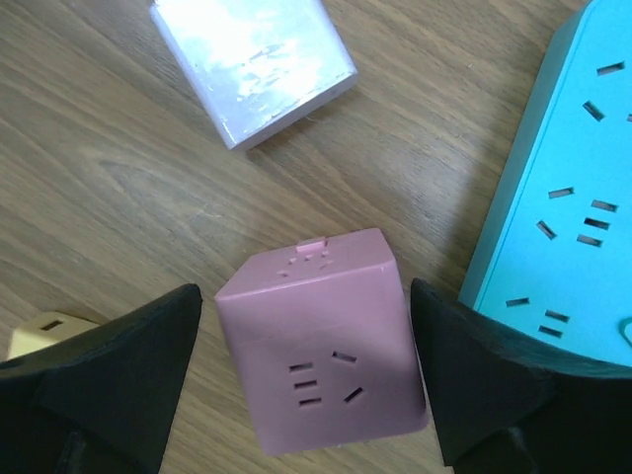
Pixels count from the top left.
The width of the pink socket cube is 2 inches.
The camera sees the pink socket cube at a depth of 5 inches.
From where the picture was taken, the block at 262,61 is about 5 inches away.
